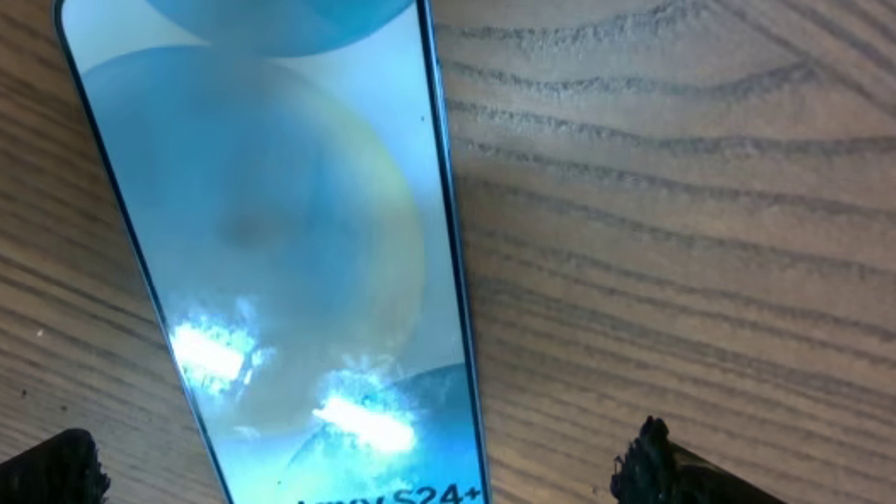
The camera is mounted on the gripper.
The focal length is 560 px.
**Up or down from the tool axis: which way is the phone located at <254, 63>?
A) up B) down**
A

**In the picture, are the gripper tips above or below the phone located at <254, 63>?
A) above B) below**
B

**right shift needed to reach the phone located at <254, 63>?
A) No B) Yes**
A

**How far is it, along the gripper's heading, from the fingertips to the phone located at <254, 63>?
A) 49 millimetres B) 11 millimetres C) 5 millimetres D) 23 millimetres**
A

